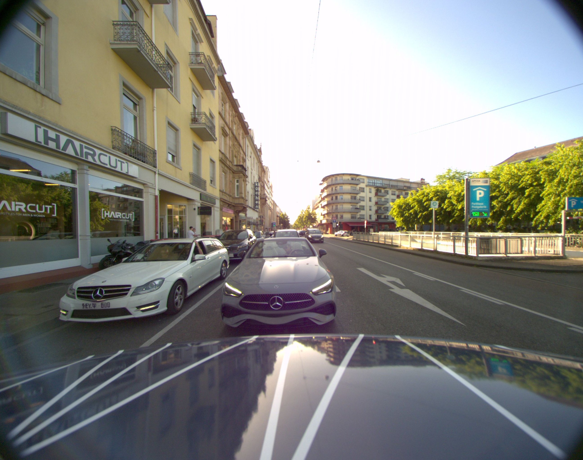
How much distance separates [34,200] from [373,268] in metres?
15.7

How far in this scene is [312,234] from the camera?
24943mm

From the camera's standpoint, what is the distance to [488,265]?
8893 millimetres

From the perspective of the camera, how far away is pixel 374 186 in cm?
6494

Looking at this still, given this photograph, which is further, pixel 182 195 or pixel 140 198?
pixel 182 195

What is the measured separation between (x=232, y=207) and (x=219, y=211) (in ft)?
14.6

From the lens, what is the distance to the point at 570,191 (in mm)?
13424

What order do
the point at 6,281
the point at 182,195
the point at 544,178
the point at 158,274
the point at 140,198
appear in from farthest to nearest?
the point at 544,178 → the point at 182,195 → the point at 140,198 → the point at 6,281 → the point at 158,274

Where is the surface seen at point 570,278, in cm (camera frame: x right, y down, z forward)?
(943, 156, 694)

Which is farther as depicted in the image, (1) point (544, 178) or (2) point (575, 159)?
(1) point (544, 178)

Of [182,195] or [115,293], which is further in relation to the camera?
[182,195]

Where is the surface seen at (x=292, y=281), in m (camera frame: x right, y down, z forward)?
(0.00, 0.78, 3.20)

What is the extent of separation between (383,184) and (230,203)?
59.3 meters

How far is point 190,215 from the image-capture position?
47.0 feet

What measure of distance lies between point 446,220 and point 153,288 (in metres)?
33.0

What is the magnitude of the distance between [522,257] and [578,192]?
24.5ft

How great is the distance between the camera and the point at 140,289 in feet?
11.4

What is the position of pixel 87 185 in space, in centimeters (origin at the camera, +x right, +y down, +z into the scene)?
(-691, -156, 689)

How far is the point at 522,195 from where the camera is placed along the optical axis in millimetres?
17458

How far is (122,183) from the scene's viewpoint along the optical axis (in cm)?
841

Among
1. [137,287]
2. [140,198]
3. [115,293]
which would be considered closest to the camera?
[115,293]

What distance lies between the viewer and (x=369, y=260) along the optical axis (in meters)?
11.0

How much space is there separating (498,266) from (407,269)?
4.00m
